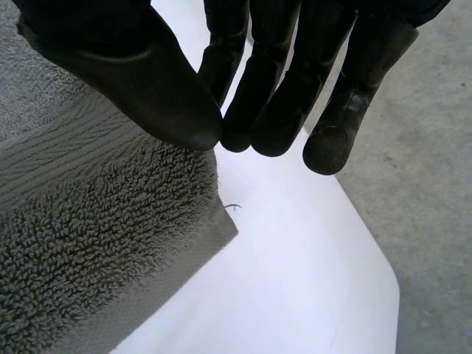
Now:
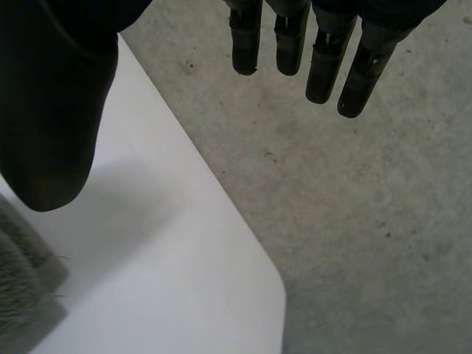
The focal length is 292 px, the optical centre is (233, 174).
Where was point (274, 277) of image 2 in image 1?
[388, 272]
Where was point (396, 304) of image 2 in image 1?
out of view
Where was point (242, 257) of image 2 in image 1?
[361, 249]
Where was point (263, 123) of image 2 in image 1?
[385, 131]
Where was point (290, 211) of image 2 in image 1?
[407, 212]
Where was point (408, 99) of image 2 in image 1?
out of view
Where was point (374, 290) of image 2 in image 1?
out of view
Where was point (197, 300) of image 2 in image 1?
[331, 275]
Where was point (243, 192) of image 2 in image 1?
[361, 193]
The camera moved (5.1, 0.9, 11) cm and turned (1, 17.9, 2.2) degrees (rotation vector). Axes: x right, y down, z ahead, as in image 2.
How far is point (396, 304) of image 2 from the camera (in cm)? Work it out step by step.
Match in image 1: out of view, so can't triangulate
Depth by eye ≈ 53.3 cm
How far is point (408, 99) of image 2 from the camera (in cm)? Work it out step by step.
Match in image 1: out of view, so can't triangulate
Depth by eye ≈ 44.1 cm
